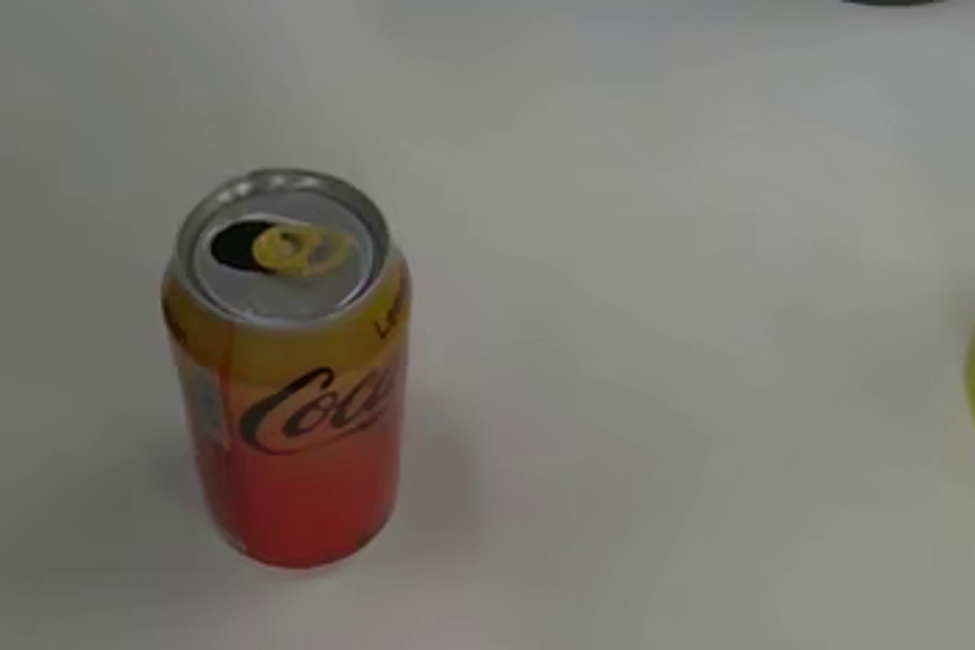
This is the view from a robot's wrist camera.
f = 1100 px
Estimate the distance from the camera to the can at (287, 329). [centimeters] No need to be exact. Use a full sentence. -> The can at (287, 329) lies at roughly 26 cm from the camera.
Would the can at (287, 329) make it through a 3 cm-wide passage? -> Nope.
